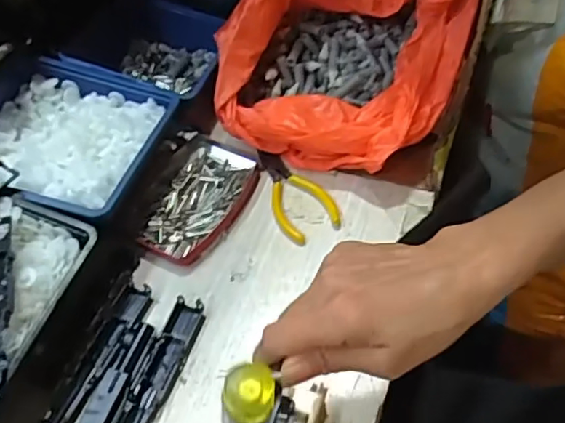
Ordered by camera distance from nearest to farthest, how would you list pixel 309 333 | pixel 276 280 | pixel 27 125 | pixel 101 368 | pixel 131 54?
pixel 309 333, pixel 101 368, pixel 276 280, pixel 27 125, pixel 131 54

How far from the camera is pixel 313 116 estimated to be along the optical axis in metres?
0.498

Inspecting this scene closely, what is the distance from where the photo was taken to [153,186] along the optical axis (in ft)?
1.678

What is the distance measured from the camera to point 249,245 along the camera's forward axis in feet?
1.567

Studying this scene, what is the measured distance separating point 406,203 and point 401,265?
0.662 feet

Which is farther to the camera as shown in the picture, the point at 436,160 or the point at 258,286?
the point at 436,160

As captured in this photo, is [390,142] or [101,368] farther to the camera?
[390,142]

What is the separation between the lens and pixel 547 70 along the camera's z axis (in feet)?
1.662

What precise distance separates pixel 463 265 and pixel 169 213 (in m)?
0.276

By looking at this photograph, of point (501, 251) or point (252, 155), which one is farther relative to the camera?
point (252, 155)

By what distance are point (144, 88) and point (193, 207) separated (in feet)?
0.389

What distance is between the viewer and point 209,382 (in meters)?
0.412

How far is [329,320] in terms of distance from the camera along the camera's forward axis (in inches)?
10.84

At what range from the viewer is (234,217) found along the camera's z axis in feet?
1.613

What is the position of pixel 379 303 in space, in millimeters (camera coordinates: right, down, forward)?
(46, 44, 276)

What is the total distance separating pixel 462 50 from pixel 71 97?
348 mm

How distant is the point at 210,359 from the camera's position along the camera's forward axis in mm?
423

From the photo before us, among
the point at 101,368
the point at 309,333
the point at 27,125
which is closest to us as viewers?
the point at 309,333

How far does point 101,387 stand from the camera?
40.1 centimetres

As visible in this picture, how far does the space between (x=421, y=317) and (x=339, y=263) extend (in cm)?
4.8

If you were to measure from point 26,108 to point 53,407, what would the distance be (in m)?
0.266

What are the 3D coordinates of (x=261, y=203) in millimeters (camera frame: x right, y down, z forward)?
(-18, -7, 500)

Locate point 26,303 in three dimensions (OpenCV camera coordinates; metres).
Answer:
(-0.177, 0.063, 0.406)
